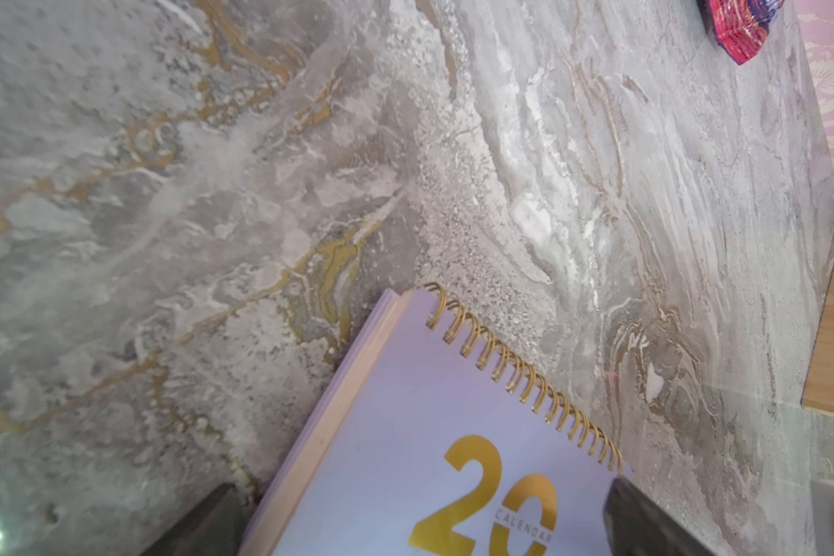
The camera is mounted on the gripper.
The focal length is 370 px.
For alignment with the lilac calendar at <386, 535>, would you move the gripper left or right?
Left for the lilac calendar at <386, 535>.
